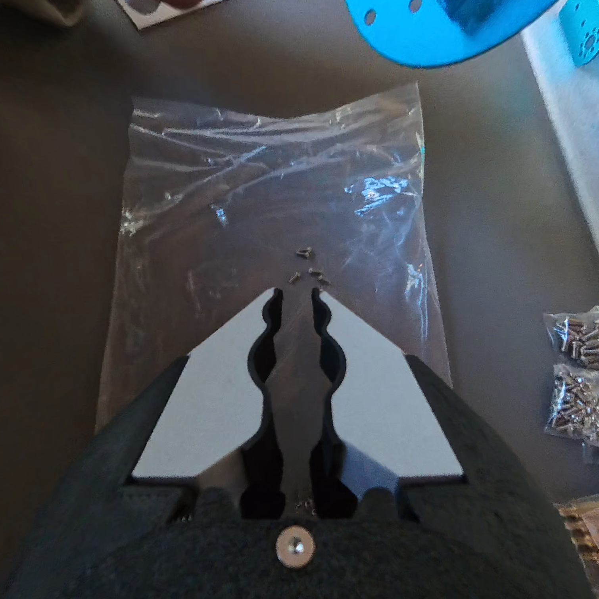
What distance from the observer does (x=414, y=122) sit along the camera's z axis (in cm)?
20.9

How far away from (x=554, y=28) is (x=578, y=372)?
0.272m

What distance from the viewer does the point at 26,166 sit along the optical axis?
0.632 ft

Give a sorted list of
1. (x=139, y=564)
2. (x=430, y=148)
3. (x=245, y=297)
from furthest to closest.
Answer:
(x=430, y=148) > (x=245, y=297) > (x=139, y=564)

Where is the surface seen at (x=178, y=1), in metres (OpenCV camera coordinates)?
(-0.062, -0.151, 0.179)

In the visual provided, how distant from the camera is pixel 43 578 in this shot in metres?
0.046

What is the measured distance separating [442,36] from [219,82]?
169 millimetres

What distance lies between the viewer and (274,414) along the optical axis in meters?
0.155

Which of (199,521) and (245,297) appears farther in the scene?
(245,297)

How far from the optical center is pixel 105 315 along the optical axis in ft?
0.544

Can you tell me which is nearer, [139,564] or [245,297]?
[139,564]

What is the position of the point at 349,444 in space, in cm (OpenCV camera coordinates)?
(1.1, 3.2, 6.7)

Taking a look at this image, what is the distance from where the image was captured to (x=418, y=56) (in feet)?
0.356

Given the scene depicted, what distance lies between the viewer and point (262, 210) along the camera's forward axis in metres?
0.195

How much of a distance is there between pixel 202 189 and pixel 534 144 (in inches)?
8.88

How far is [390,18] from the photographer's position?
11.1 centimetres

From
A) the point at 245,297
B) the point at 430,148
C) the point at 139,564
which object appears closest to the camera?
the point at 139,564

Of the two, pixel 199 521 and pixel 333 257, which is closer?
pixel 199 521

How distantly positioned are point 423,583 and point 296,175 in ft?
0.659

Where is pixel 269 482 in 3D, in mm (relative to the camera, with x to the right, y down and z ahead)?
(-14, 87, 143)

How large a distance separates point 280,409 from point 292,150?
159 millimetres

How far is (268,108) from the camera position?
0.222 m

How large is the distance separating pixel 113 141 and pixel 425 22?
0.592ft
